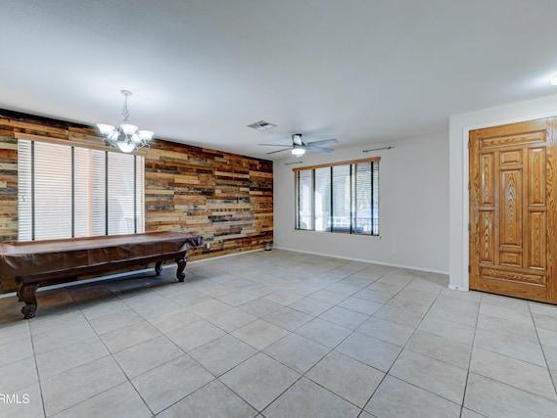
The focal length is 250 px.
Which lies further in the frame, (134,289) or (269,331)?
(134,289)

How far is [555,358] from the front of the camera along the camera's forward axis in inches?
87.1

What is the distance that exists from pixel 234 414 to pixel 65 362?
5.25 feet

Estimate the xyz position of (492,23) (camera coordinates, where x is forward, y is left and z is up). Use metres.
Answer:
(1.97, -1.62, 1.40)

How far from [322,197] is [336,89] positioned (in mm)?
3858

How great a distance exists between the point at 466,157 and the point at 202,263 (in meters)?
5.26

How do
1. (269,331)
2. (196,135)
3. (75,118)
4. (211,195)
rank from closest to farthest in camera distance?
(269,331)
(75,118)
(196,135)
(211,195)

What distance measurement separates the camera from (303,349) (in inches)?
91.5

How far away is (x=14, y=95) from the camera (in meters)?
3.09

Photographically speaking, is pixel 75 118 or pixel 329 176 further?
pixel 329 176

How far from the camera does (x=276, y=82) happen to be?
2854 millimetres

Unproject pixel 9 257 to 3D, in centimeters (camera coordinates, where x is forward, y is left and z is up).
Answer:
(262, 285, -52)

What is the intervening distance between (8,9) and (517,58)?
416cm

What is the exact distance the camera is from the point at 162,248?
13.0 ft

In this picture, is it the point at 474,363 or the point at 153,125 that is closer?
the point at 474,363

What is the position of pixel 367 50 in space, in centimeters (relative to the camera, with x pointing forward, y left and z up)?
(228, -79, 140)

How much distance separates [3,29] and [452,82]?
419 centimetres

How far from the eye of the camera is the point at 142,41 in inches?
81.3

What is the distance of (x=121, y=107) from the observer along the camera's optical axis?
11.4 ft

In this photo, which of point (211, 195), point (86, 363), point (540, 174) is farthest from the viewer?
point (211, 195)

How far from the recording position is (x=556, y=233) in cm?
329

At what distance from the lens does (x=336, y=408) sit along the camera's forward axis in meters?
1.66

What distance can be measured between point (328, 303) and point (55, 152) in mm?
4807
